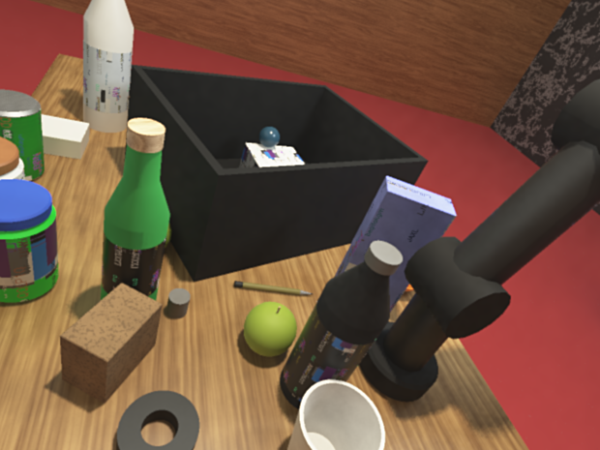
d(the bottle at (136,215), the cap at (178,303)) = 13.7 cm
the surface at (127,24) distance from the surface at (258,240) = 43.7 cm
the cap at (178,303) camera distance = 45.4 cm
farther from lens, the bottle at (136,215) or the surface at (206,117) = the surface at (206,117)
